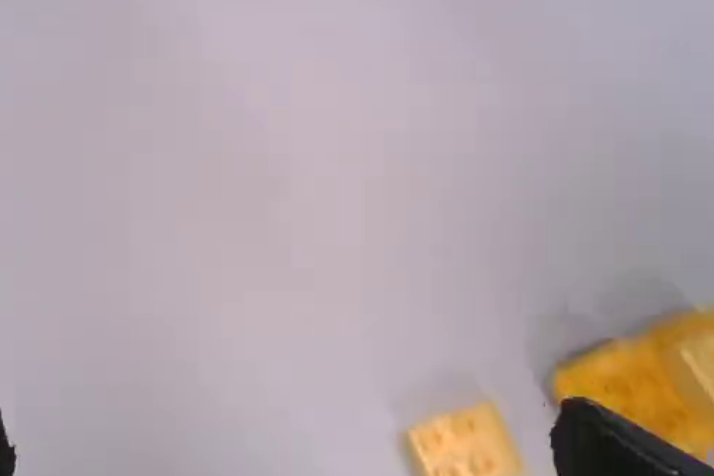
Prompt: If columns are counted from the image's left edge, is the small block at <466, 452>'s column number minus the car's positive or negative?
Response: negative

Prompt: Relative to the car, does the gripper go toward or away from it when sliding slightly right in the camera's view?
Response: toward

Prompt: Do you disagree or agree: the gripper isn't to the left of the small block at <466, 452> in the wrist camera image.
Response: disagree

